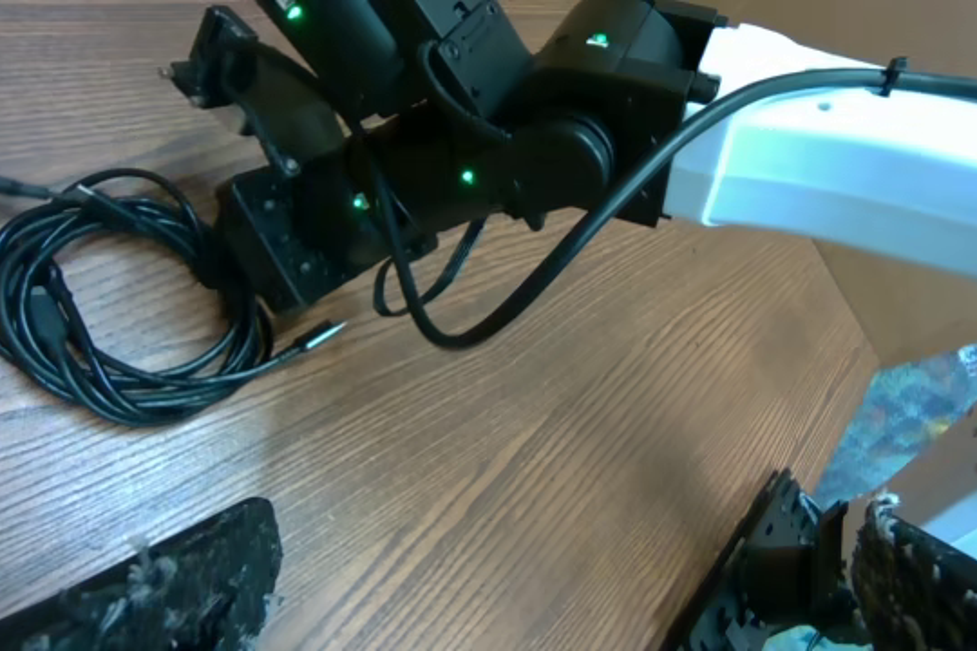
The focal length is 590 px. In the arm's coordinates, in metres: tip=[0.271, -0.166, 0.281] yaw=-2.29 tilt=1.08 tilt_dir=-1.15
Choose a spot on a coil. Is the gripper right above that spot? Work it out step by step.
Coil: pixel (104, 299)
Where the gripper would land: (220, 591)
Error right in the image: about -0.091 m
Error up in the image: about 0.139 m
Image right, in the arm's axes = (cos(yaw), sin(yaw)) = (cos(-2.29), sin(-2.29)) = (-0.659, -0.752)
Image up, in the arm's axes = (-sin(yaw), cos(yaw)) = (0.752, -0.659)
Move = error right * image right + error up * image up = -0.091 * (-0.659, -0.752) + 0.139 * (0.752, -0.659) = (0.164, -0.023) m
Goal = tip + move = (0.271, -0.166) + (0.164, -0.023) = (0.435, -0.189) m
Distance to move = sqrt(0.164^2 + (-0.023)^2) = 0.166 m
Lined up (within 0.02 m)? 0.166 >= 0.02, so no
